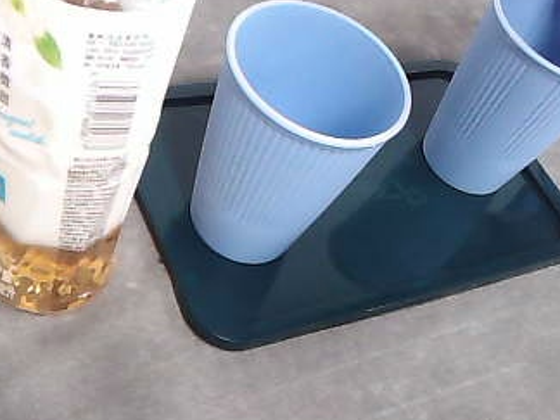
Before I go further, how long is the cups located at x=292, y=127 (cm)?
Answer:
11.8
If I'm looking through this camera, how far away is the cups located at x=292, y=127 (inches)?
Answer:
11.9
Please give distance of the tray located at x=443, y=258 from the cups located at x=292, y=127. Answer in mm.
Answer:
172
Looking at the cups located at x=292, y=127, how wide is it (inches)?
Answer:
2.9
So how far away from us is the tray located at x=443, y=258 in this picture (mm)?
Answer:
439
